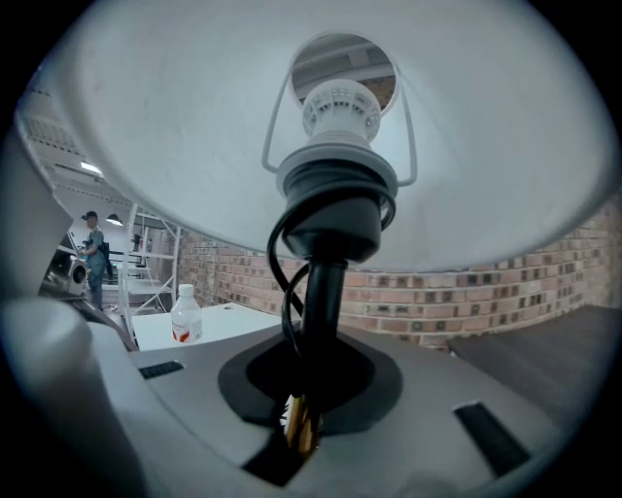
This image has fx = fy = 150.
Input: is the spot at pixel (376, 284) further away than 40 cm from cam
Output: Yes.
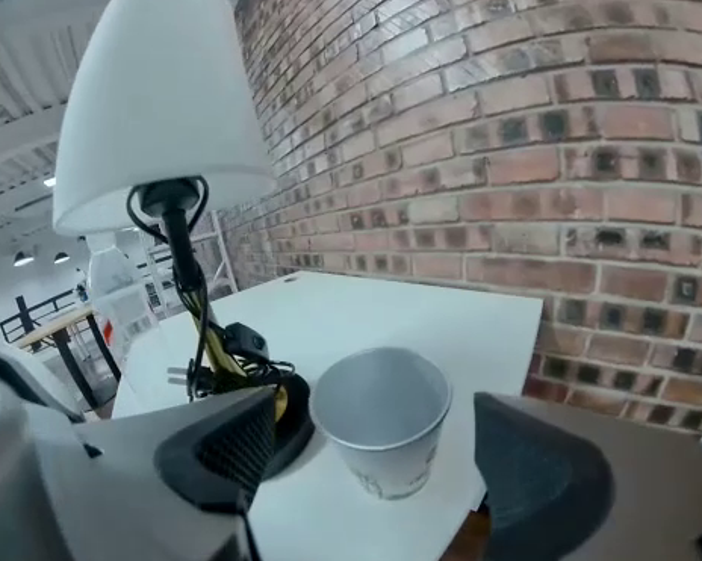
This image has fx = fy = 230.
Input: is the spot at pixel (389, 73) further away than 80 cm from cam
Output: No.
